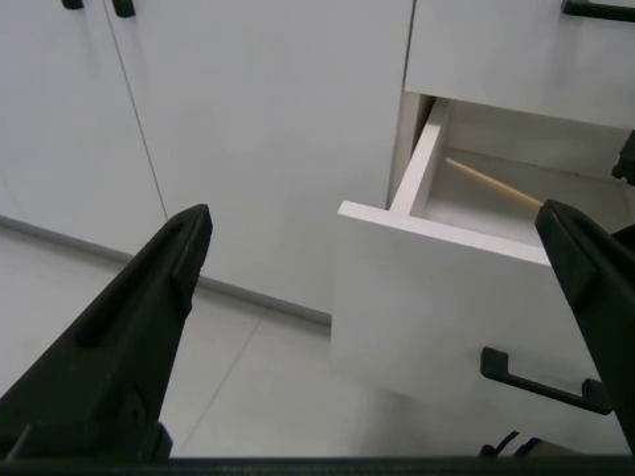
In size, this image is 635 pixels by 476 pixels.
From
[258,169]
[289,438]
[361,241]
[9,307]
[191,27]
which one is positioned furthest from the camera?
[9,307]

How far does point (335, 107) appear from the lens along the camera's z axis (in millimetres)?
526

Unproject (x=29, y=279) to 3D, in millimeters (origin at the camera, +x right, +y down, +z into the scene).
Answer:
(-593, 87, 936)

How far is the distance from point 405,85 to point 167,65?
310 mm

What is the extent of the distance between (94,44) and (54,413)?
2.136ft

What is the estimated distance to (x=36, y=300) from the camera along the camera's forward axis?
0.898m

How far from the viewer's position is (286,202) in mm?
640

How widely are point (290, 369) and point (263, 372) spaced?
0.047 m

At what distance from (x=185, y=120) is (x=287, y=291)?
0.319 meters

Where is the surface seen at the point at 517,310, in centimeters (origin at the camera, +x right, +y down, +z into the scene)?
(14.9, 5.4, 31.2)

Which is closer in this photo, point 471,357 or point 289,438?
point 471,357

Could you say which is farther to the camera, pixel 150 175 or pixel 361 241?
pixel 150 175

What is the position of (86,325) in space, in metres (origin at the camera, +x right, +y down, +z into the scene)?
(-0.044, 0.017, 0.085)

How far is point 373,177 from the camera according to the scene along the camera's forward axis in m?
0.564

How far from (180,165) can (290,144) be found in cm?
19.4

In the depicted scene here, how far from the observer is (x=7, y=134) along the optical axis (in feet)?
2.532

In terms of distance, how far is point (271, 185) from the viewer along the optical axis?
2.070ft

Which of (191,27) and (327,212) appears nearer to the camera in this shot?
(191,27)

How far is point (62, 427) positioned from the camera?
67 mm

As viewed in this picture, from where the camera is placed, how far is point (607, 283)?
0.094 meters

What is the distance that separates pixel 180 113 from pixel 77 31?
0.534 feet

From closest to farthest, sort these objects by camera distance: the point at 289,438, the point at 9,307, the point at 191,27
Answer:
1. the point at 191,27
2. the point at 289,438
3. the point at 9,307

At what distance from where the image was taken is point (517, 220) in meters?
0.588
